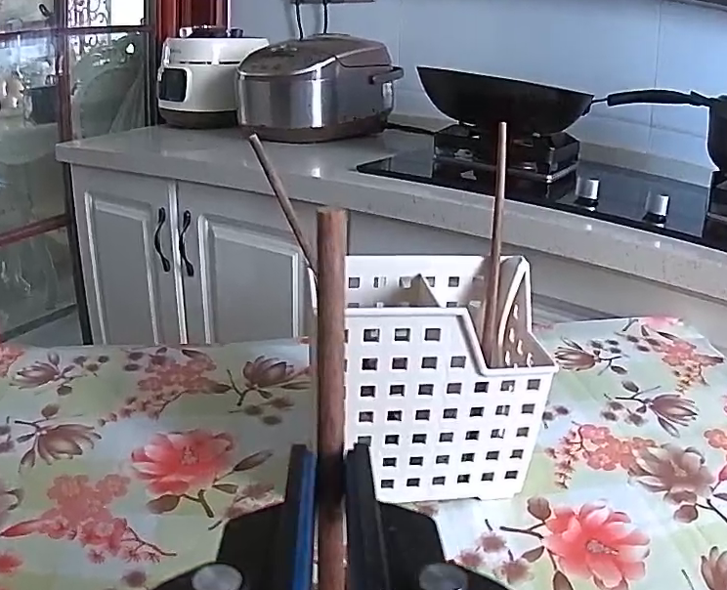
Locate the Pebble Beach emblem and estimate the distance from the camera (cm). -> Pebble Beach emblem not visible.
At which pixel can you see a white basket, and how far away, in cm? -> (x=431, y=395), 34.7 centimetres
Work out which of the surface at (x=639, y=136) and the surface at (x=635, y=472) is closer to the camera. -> surface at (x=635, y=472)
